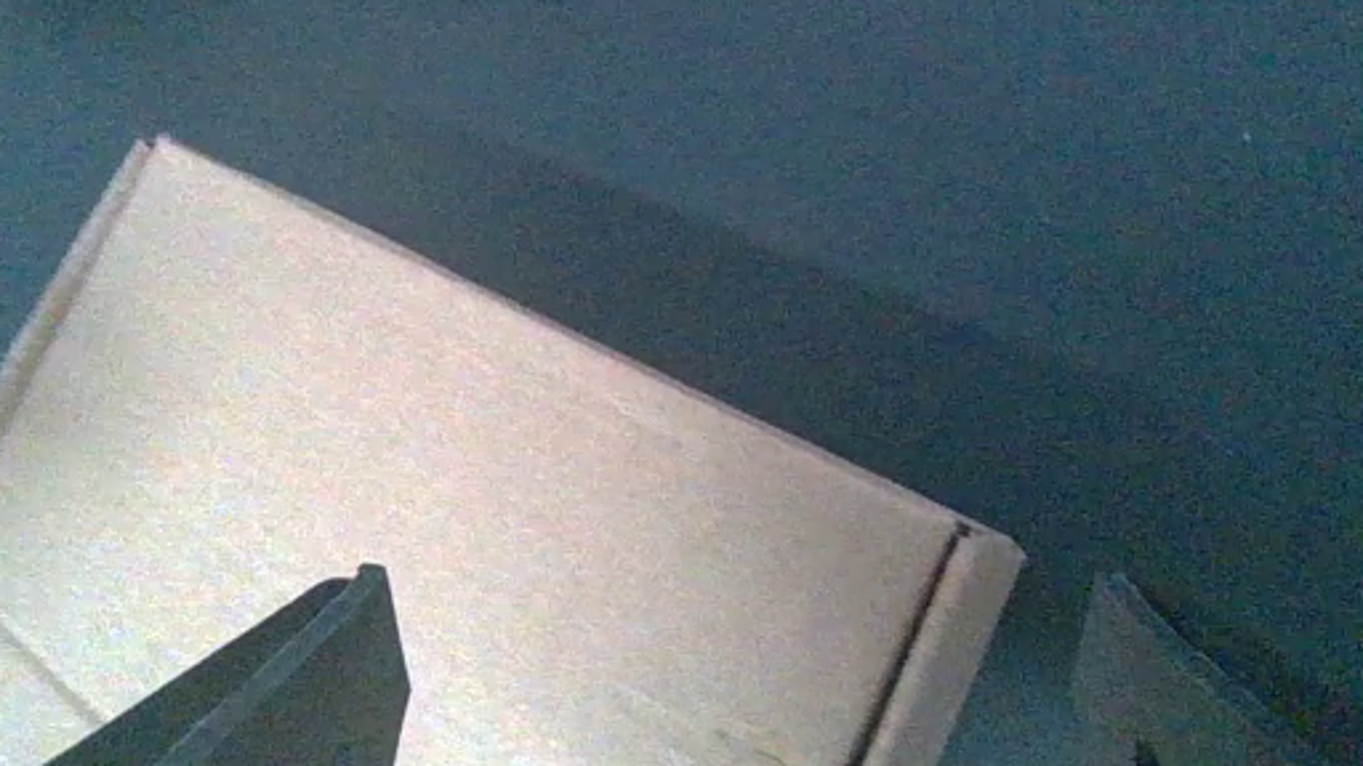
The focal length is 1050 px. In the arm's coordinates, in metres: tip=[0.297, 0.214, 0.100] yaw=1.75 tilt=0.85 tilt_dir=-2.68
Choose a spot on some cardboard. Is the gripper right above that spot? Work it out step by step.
Cardboard: at (696, 639)
Where the gripper would land: (840, 638)
Offset right in the picture ~ -0.019 m
Offset up in the picture ~ 0.000 m
Picture right, in the arm's axes = (cos(yaw), sin(yaw)) = (cos(1.75), sin(1.75)) = (-0.178, 0.984)
Picture up, in the arm's axes = (-sin(yaw), cos(yaw)) = (-0.984, -0.178)
Move = offset right * picture right + offset up * picture up = -0.019 * (-0.178, 0.984) + 0.000 * (-0.984, -0.178) = (0.003, -0.019) m
Goal = tip + move = (0.297, 0.214) + (0.003, -0.019) = (0.300, 0.195) m
Length of the move = sqrt(0.003**2 + (-0.019)**2) = 0.019 m
Lined up (within 0.02 m)? 0.019 < 0.02, so yes
